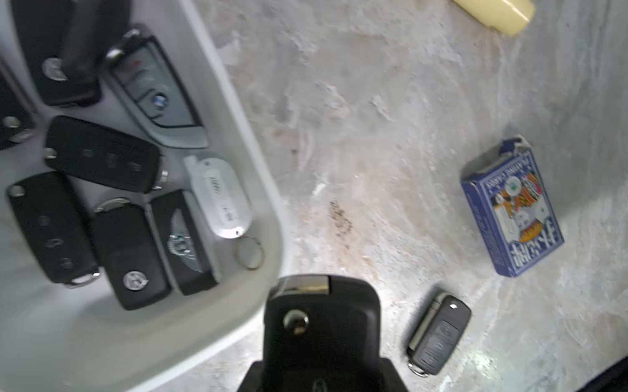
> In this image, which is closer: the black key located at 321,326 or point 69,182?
The black key located at 321,326
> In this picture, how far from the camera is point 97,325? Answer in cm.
19.6 centimetres
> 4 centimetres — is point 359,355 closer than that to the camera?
No
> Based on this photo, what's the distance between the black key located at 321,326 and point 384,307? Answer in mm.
179 millimetres
